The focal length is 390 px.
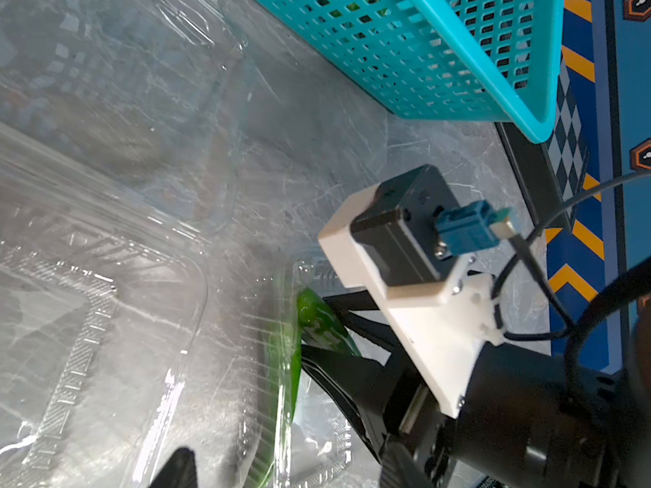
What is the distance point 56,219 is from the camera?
16.2 cm

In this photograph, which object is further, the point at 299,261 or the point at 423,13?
the point at 299,261

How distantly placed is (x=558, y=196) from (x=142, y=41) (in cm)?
50.5

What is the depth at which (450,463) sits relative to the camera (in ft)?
0.621

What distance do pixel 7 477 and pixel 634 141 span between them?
749 mm

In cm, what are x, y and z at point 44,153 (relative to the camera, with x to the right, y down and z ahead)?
(-12.2, -3.6, 15.9)

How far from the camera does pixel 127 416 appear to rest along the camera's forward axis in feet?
0.594

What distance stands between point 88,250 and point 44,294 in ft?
0.081

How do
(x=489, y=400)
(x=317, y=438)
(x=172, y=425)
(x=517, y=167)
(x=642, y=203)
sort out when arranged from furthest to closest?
(x=642, y=203), (x=517, y=167), (x=317, y=438), (x=172, y=425), (x=489, y=400)

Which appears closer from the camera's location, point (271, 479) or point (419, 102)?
point (271, 479)

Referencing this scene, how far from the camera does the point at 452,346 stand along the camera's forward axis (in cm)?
16.9

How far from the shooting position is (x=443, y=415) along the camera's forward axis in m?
0.175

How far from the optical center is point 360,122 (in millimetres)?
307

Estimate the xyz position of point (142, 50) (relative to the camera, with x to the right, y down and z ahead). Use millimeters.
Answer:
(-92, -91, 189)

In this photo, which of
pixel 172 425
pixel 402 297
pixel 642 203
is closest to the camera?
pixel 402 297

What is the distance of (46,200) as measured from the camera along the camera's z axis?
0.522 feet

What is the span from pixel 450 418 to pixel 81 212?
0.614ft

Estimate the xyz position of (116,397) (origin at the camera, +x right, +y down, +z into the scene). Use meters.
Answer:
(-0.100, 0.069, 0.178)

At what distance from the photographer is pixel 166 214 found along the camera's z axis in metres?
0.196

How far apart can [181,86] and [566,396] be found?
0.225 m

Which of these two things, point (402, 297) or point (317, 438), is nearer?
point (402, 297)

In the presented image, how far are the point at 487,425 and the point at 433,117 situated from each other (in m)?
0.215

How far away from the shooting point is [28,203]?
15.5 cm
